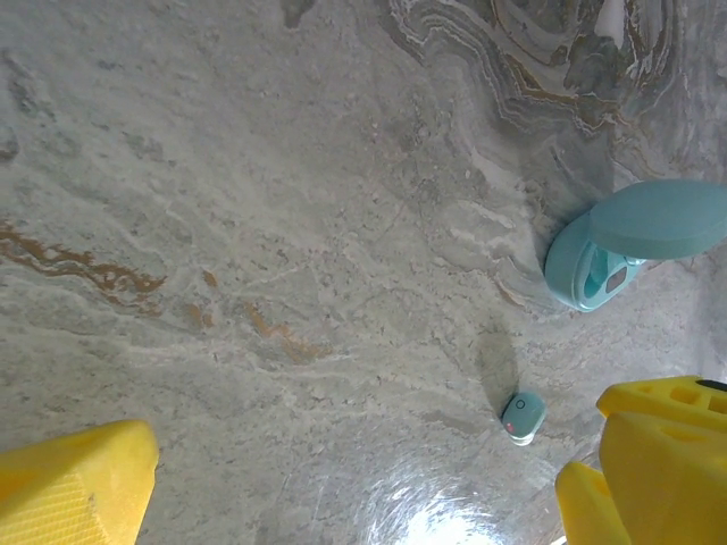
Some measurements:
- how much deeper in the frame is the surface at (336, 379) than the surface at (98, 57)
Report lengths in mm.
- approximately 58 millimetres
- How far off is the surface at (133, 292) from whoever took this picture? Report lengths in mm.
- approximately 99 millimetres
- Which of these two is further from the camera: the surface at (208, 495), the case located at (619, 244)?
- the case located at (619, 244)
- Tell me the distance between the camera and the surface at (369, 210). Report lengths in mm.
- approximately 130 millimetres
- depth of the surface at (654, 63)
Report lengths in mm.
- approximately 194 millimetres
